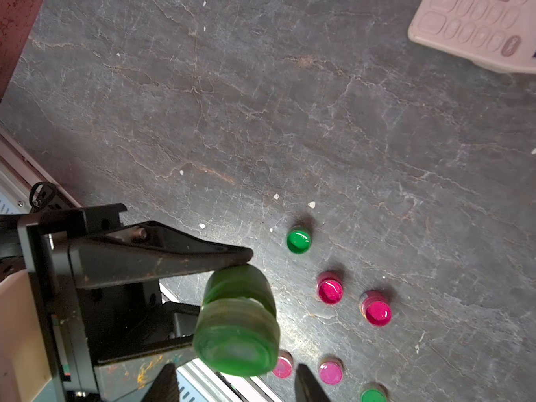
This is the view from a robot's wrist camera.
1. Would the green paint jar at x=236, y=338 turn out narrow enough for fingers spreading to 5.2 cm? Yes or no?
yes
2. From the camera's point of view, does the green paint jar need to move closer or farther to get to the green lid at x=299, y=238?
farther
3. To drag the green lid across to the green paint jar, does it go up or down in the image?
down
